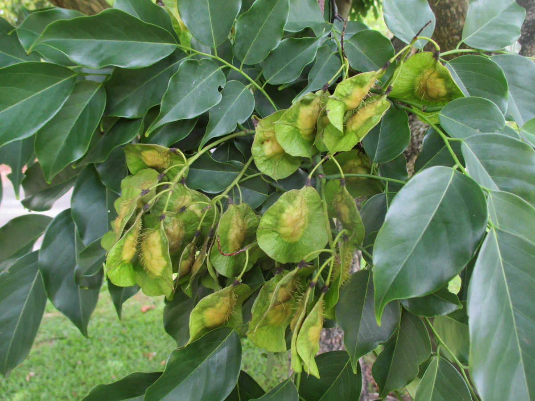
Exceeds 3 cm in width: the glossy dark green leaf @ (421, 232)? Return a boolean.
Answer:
True
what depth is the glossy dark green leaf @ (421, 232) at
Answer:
24.8 cm
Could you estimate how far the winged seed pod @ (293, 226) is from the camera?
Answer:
30.1 cm
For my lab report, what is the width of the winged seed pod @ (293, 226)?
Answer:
4.7 cm
